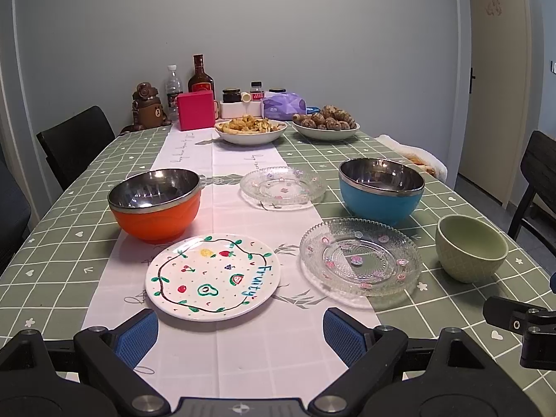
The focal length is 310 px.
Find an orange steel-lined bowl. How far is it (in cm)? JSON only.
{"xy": [151, 192], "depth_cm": 44.0}
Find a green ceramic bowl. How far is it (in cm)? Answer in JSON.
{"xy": [471, 236], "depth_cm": 32.7}
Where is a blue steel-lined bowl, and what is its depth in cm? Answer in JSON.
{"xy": [381, 190], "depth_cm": 36.3}
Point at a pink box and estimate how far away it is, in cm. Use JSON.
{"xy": [195, 107], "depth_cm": 94.5}
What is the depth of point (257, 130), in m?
0.757
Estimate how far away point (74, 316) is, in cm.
30.3
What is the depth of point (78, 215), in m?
0.508
